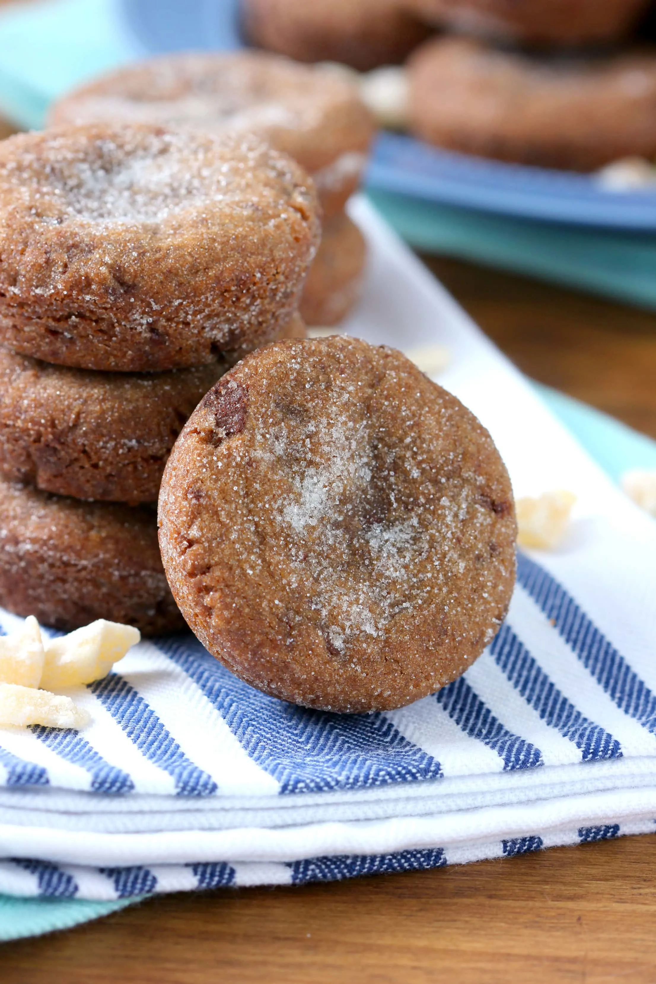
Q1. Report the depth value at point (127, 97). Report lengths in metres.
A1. 0.392 metres

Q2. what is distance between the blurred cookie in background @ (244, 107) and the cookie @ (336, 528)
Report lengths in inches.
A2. 6.2 inches

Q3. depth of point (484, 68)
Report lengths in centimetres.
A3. 47.4 centimetres

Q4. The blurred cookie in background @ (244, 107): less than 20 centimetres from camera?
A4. no

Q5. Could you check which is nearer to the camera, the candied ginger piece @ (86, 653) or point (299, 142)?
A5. the candied ginger piece @ (86, 653)

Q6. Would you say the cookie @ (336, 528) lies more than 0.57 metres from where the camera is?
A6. no

